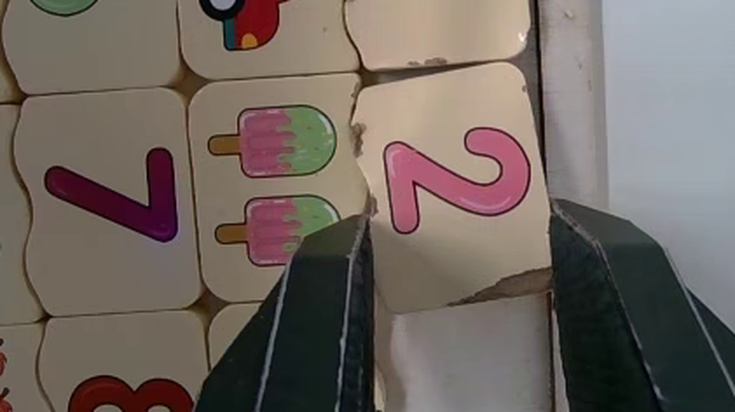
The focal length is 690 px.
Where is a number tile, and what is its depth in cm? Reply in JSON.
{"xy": [447, 149], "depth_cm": 10.7}
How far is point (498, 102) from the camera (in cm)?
10.7
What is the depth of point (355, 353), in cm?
7.1
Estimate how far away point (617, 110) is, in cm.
11.2
